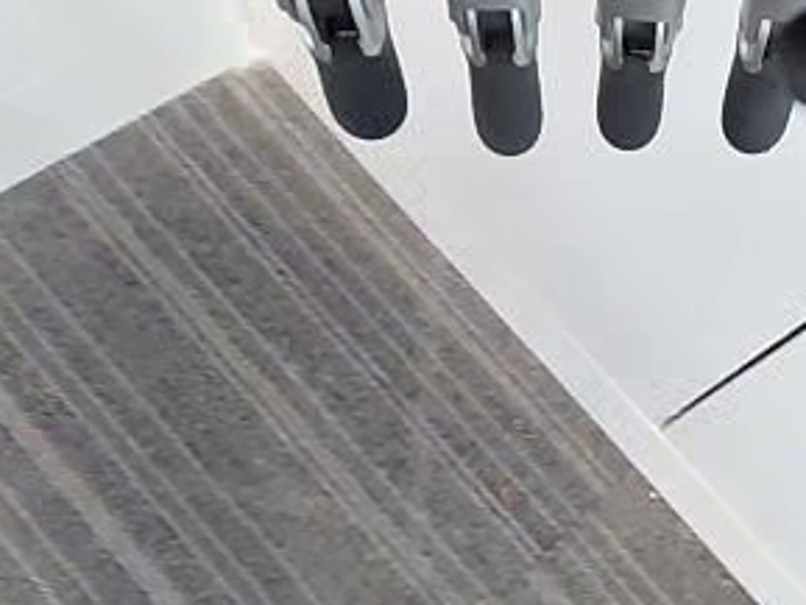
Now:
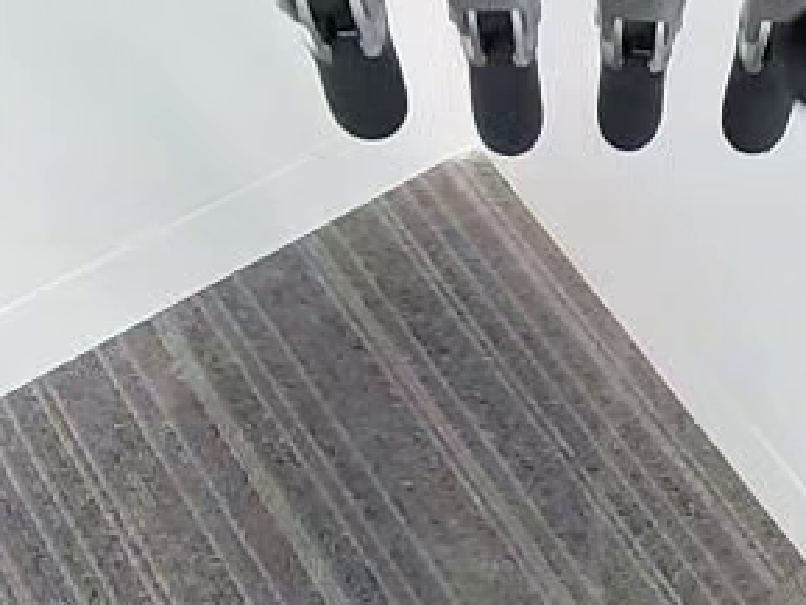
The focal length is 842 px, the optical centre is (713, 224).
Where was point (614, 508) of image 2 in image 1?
[437, 432]
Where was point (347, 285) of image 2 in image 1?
[114, 215]
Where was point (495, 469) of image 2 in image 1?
[302, 403]
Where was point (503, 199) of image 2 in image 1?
[294, 114]
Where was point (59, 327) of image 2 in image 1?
out of view
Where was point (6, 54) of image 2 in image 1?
out of view
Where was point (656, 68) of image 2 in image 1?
on the gripper
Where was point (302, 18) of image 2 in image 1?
on the gripper
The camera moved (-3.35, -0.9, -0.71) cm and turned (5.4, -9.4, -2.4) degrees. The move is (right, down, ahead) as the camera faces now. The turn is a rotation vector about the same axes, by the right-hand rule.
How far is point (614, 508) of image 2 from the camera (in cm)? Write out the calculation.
Match in image 1: (437, 432)
Lens distortion: small
With the camera's turn undone = (437, 432) rotated by (-5.4, 9.4, 2.4) degrees = (568, 499)
Parallax in x = 568 - 614 = -46 px
Pixels from centre = 568 - 713 = -145 px
Depth = (focal length * move right - pixels from centre * move ahead) / parallax = (842 * (-3.35) - (-145) * (-0.71)) / (-46) = (-2820.7 - 102.95) / (-46) = -2923.65 / (-46) = 63.6 cm
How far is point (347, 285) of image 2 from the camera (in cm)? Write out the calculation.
Match in image 1: (114, 215)
Lens distortion: small
With the camera's turn undone = (114, 215) rotated by (-5.4, 9.4, 2.4) degrees = (300, 272)
Parallax in x = 300 - 347 = -47 px
Pixels from centre = 300 - 713 = -413 px
Depth = (focal length * move right - pixels from centre * move ahead) / parallax = (842 * (-3.35) - (-413) * (-0.71)) / (-47) = (-2820.7 - 293.23) / (-47) = -3113.93 / (-47) = 66.3 cm
